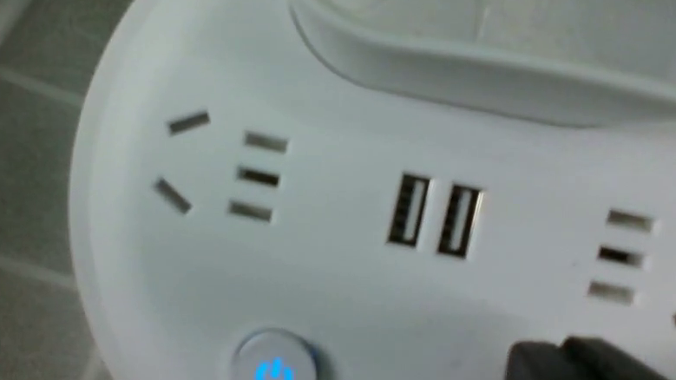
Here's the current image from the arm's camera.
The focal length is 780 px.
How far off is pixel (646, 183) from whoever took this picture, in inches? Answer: approx. 5.6 in
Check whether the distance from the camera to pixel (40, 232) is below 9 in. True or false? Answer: true
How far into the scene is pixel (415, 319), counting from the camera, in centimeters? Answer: approx. 14.4 cm
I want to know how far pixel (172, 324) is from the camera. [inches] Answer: approx. 5.7 in
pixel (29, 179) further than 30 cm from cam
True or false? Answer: false
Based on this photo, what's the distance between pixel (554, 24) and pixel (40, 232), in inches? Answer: approx. 4.5 in
